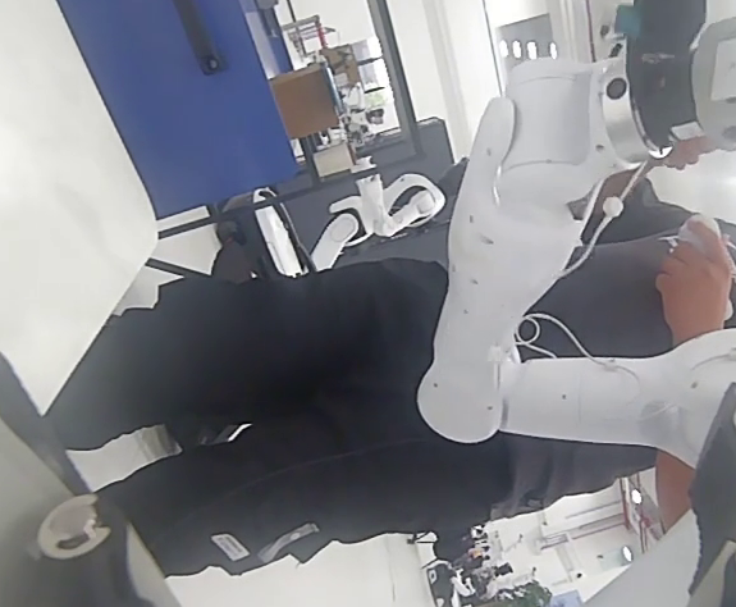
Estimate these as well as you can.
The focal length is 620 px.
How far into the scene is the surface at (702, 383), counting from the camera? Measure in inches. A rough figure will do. 22 inches
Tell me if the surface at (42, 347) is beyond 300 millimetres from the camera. yes
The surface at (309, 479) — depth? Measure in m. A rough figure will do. 0.83 metres
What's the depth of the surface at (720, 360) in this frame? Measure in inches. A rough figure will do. 21 inches
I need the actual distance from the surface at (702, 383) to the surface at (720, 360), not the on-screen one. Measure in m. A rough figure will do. 0.03 metres
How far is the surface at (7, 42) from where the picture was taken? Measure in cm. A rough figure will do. 48 centimetres
